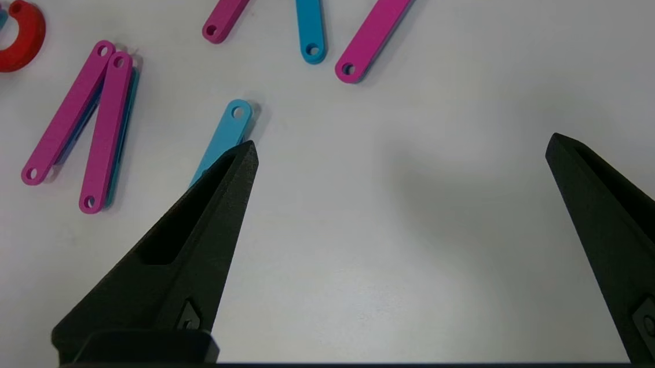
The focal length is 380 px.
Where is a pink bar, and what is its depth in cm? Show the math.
Location: (58, 134)
Opposite edges: (29, 184), (111, 43)
Apparent size = √((111 − 29)² + (184 − 43)²) = 163 px
Physical size ≈ 12.8 cm
Depth = focal length × physical size / apparent size = 380 × 12.8 / 163 = 29.8 cm
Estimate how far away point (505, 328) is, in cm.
22.8
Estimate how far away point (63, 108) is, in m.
0.300
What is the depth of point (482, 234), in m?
0.240
